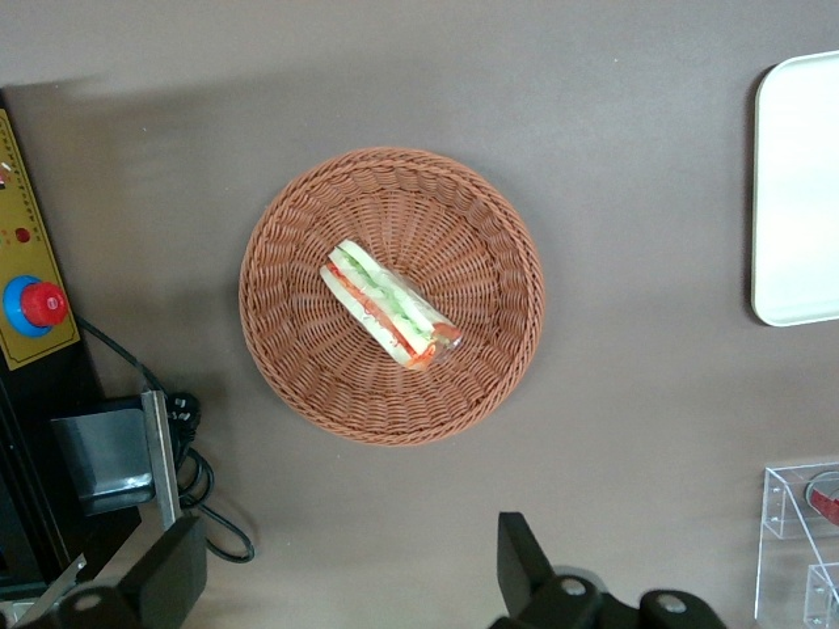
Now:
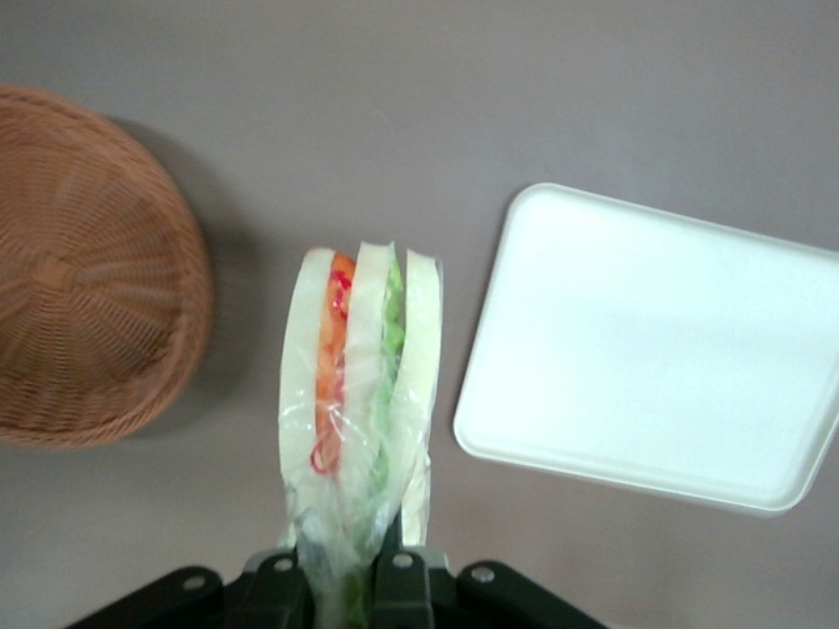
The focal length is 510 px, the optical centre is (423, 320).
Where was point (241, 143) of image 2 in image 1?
[508, 134]
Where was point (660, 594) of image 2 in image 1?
out of view
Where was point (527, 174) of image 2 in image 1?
[762, 61]
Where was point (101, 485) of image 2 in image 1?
[466, 466]
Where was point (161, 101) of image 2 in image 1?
[435, 125]
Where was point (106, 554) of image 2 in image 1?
[484, 523]
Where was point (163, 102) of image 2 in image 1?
[436, 126]
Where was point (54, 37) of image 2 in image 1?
[341, 109]
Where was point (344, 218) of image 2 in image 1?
[610, 164]
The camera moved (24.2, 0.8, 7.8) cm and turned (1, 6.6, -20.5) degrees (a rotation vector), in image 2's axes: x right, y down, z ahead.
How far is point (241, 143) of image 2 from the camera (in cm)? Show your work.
Match in image 1: (508, 134)
Lens distortion: small
With the camera's turn undone = (508, 134) rotated by (-1, -6.6, 20.5) degrees = (506, 177)
Shift in x = 506 − 241 = 265 px
Pixels from centre = 506 − 423 = 83 px
Depth = (focal length × move right − pixels from centre × move ahead) / shift = (510 × 24.2 − 83 × 7.8) / 265 = (12342 − 647.4) / 265 = 11694.6 / 265 = 44.1 cm
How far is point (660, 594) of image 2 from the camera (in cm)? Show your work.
Match in image 1: out of view, so can't triangulate
Estimated depth ≈ 55.3 cm
